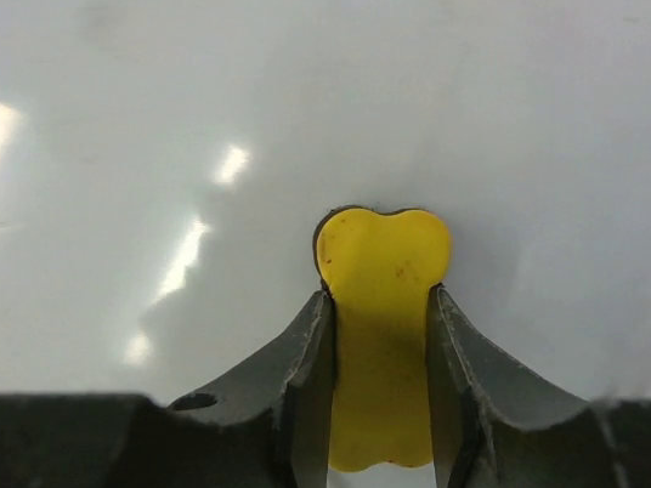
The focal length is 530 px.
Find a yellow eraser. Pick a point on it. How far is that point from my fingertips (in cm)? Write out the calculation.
Where the fingertips would meet: at (381, 301), depth ≈ 15.0 cm
Yellow eraser: at (380, 251), depth ≈ 13.8 cm
Ahead = object depth − fingertip depth = 13.8 − 15.0 = -1.2 cm
Right of the fingertips ≈ 0.0 cm
Down from the fingertips ≈ -1.4 cm
Straight-line distance = √(ahead² + right² + down²) = √((-1.2)² + 0.0² + (-1.4)²) = 1.8 cm
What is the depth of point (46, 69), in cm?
15.9
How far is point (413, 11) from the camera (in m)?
0.178
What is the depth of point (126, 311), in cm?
16.8
